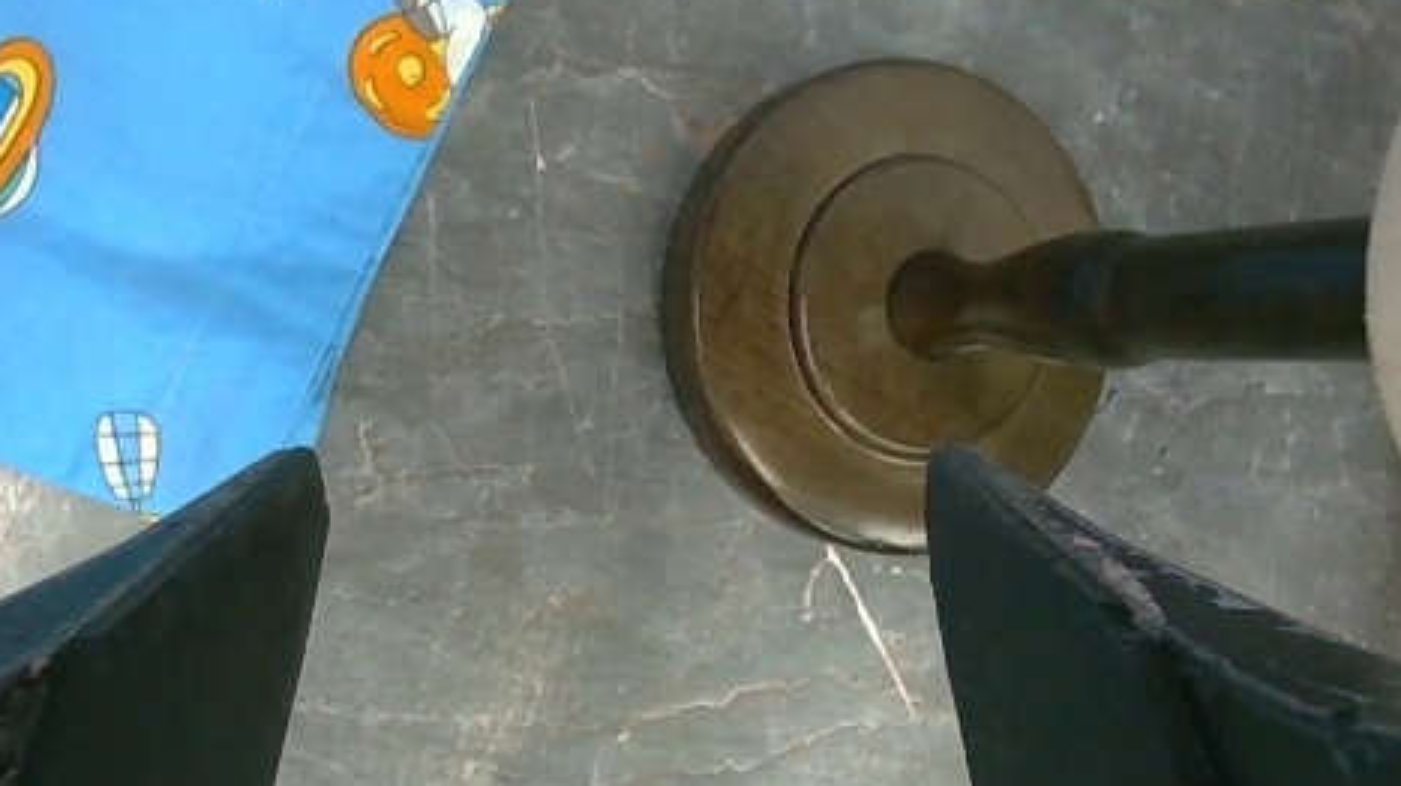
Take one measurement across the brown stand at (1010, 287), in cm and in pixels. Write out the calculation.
Actual size ≈ 13.4 cm
Edge pixels: (913, 65), (1078, 441)
Apparent size = √((1078 − 913)² + (441 − 65)²) = 411 px
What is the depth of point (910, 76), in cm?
36.0
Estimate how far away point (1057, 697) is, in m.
0.102
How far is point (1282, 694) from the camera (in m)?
0.073
